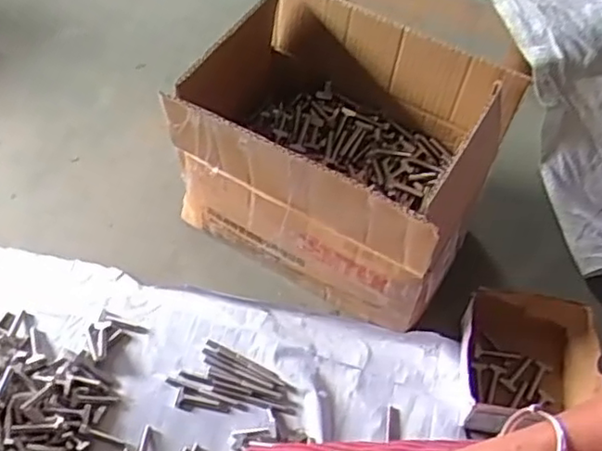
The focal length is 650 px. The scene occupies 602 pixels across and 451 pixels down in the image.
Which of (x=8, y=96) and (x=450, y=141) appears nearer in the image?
(x=450, y=141)

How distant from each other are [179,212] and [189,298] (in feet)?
0.462

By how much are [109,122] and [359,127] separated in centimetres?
42.1

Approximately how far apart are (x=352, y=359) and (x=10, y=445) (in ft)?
1.327

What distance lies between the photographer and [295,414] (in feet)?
2.599

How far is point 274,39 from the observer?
2.882ft

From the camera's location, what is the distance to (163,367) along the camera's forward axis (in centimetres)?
82.1

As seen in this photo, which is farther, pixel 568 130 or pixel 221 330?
pixel 568 130

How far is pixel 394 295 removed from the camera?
2.489 feet

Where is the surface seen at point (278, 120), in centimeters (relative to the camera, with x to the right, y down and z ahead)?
(-3.0, -14.3, 88.4)

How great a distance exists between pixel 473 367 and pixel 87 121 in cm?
68.8

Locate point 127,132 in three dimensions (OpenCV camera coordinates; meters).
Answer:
(-0.275, -0.148, 1.025)

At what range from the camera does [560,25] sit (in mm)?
1005

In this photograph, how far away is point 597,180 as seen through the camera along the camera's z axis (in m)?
0.978

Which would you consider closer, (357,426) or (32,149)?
(357,426)

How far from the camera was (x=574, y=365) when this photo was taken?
2.657 feet

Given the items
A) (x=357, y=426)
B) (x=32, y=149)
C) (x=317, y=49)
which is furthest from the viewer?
(x=32, y=149)

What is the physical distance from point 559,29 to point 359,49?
0.377m

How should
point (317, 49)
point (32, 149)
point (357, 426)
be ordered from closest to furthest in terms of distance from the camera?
point (357, 426)
point (317, 49)
point (32, 149)

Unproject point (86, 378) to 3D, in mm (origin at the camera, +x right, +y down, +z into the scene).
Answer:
(-263, 187, 796)

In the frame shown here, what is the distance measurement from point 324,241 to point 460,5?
68.4 cm

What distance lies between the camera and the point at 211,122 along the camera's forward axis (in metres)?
0.686

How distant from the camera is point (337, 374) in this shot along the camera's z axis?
2.668 feet
